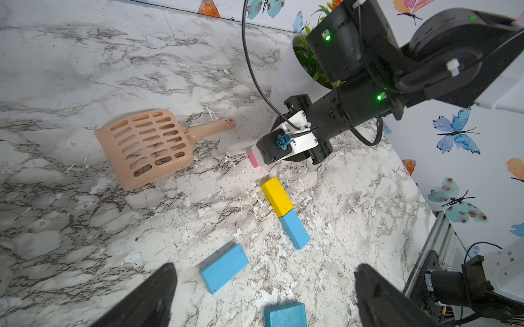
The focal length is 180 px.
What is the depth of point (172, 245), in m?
0.23
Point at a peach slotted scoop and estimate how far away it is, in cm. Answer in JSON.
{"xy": [146, 143], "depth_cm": 23.9}
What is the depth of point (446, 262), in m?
0.53
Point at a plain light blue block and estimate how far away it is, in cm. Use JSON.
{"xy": [224, 268], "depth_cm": 23.8}
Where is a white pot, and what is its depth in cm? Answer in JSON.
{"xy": [293, 82], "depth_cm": 34.3}
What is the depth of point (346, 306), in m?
0.32
